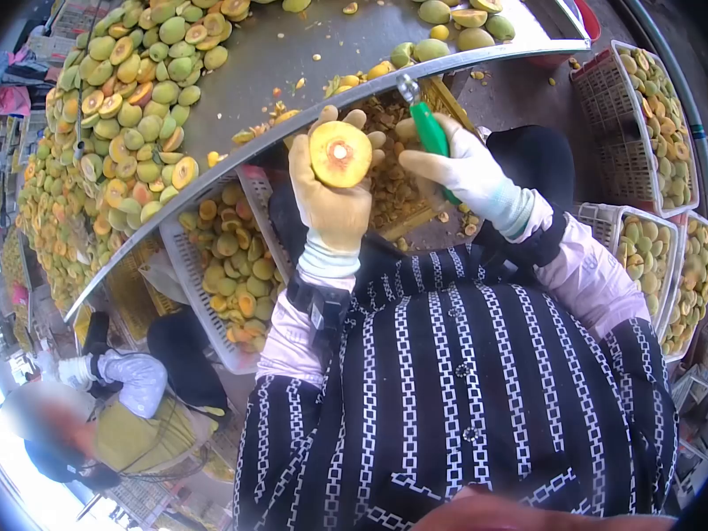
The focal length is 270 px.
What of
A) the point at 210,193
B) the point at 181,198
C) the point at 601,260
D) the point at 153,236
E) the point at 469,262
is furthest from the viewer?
the point at 153,236

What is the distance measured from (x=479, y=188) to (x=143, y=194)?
0.62 meters

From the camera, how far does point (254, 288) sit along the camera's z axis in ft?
2.27

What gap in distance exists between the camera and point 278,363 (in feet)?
0.94

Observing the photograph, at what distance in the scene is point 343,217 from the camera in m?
0.27

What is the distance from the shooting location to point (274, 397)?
244mm

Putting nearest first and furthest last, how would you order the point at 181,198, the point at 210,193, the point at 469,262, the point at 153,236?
1. the point at 469,262
2. the point at 181,198
3. the point at 210,193
4. the point at 153,236

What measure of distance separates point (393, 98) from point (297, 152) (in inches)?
24.36

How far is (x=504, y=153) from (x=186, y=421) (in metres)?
1.05

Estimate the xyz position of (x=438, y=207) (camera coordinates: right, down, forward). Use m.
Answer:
(0.085, -0.059, 0.262)

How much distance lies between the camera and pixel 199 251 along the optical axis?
2.576ft

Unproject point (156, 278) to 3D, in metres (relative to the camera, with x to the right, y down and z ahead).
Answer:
(-0.689, 0.044, 0.763)

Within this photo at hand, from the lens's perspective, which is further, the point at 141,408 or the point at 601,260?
the point at 141,408

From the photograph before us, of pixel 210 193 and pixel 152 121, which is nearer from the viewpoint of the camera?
pixel 152 121

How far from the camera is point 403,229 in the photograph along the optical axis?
20.98 inches

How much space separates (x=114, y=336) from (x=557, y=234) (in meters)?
1.87

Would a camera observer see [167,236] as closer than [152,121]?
No

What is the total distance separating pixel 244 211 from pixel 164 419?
1.988 feet

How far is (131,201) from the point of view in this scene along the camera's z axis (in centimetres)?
41.8

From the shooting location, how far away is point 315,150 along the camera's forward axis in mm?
243

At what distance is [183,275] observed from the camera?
682 mm

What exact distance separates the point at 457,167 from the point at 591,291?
0.19 metres

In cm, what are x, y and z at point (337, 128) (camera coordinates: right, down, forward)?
(-1.6, -13.4, 24.2)
